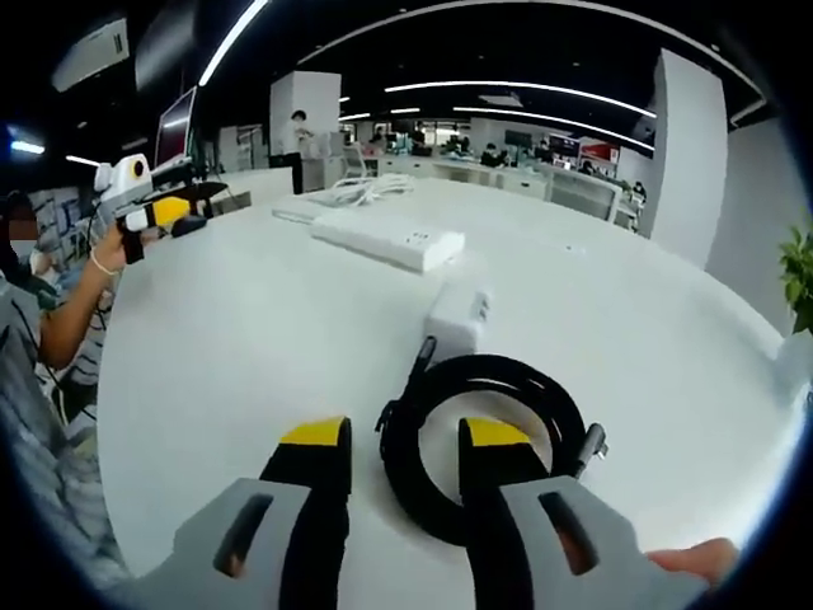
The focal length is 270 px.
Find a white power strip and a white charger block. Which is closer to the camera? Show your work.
White power strip: pixel (390, 238), depth ≈ 31.1 cm
White charger block: pixel (455, 323), depth ≈ 15.9 cm
Compare the depths: 15.9 < 31.1
Answer: white charger block
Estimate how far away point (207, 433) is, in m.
0.11
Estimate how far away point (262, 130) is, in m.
4.07
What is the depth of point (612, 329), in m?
0.22
